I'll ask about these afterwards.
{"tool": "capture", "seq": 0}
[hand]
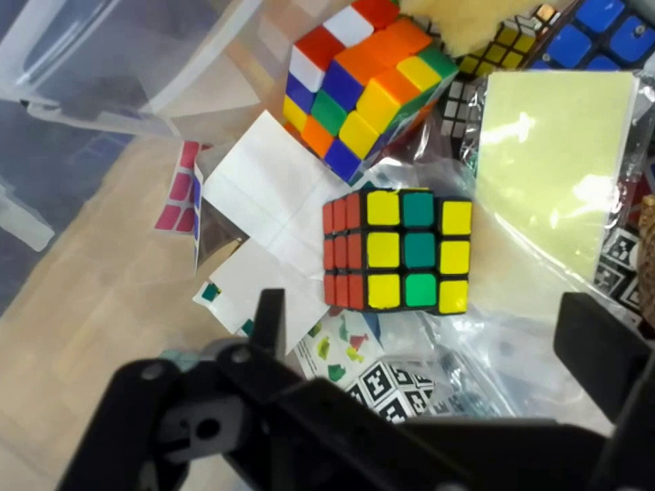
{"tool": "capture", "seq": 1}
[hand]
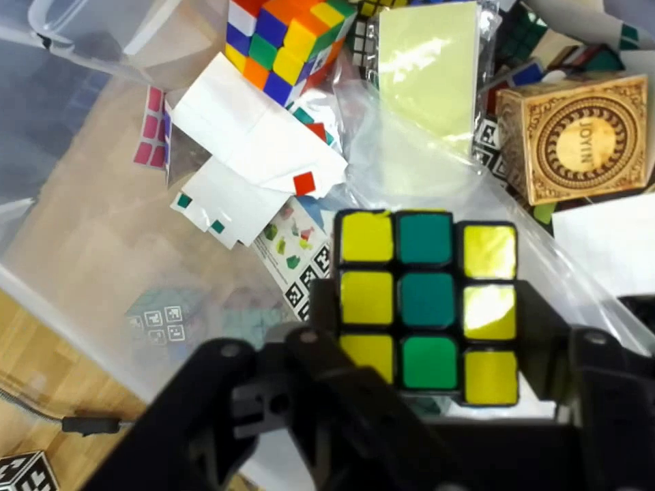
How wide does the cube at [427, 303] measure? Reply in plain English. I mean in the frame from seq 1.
A gripper closing on the cube at [427, 303] needs an opening of about 0.051 m.

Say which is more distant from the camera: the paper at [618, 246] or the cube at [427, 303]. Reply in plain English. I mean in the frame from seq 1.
Of the paper at [618, 246] and the cube at [427, 303], the more distant from the viewpoint is the paper.

